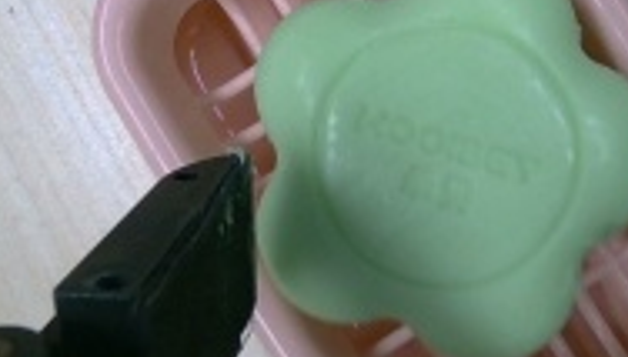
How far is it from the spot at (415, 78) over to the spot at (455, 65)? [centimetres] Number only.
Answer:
0.6
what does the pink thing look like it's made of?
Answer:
it looks like it's made of plastic.
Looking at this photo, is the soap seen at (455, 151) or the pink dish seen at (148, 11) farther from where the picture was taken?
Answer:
pink dish
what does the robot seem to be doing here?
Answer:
it seems to be picking up or placing a green flower-shaped item on a pink slatted tray.
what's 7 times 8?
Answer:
it's 56
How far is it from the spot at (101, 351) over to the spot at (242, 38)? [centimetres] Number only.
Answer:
9.3
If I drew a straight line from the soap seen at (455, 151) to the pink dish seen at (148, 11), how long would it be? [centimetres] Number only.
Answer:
6.0
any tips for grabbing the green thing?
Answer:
grip it gently but firmly from the sides, since it could be slippery.
